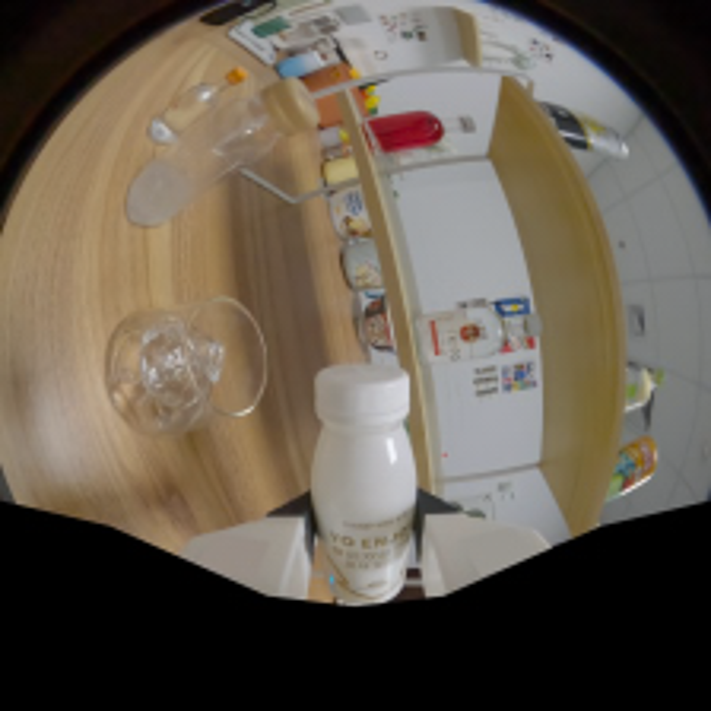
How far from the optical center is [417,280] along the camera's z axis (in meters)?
1.921

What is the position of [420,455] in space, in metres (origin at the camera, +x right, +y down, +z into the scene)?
(0.046, 0.069, 0.184)

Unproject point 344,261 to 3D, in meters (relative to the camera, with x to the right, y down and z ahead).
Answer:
(-0.025, -0.209, 0.583)

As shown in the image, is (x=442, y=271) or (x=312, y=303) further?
(x=442, y=271)

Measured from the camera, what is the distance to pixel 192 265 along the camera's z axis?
0.640 feet

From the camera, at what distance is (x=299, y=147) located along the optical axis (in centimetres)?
43.9

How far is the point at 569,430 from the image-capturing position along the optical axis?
230mm

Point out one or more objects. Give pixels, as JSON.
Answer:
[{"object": "wooden counter", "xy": [65, 318]}]

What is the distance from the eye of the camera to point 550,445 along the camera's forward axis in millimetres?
291

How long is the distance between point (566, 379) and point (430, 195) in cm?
200.8

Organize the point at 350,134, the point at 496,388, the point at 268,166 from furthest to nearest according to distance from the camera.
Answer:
the point at 496,388 → the point at 268,166 → the point at 350,134

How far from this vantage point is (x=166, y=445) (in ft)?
0.497

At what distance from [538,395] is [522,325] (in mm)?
2066

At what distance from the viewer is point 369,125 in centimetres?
17.0

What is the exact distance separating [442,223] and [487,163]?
606 millimetres

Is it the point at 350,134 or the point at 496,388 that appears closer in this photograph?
the point at 350,134

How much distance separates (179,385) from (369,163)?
7.29 inches

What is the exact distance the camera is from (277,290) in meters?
0.327
